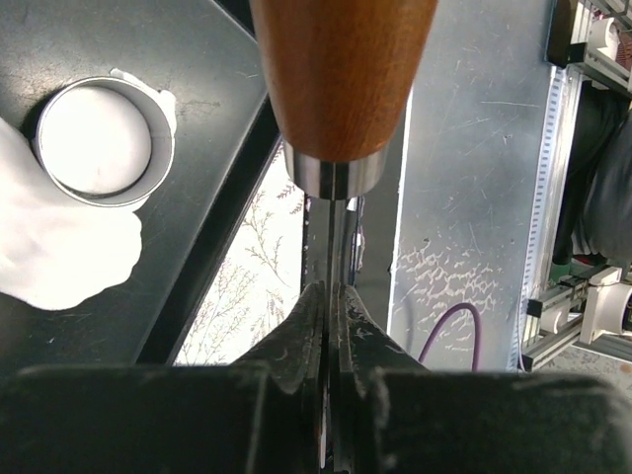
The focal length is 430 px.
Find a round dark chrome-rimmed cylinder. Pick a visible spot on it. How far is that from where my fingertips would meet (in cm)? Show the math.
Where the fingertips would meet: at (333, 295), depth ≈ 14.9 cm
Round dark chrome-rimmed cylinder: at (141, 188), depth ≈ 26.9 cm
Ahead = object depth - fingertip depth = 26.9 - 14.9 = 12.0 cm
Right of the fingertips ≈ -12.4 cm
Down from the fingertips ≈ -5.3 cm
Total distance = √(ahead² + right² + down²) = √(12.0² + (-12.4)² + (-5.3)²) = 18.1 cm
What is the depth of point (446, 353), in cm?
59.0
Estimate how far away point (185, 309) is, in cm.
30.2
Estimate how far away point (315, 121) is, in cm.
6.7
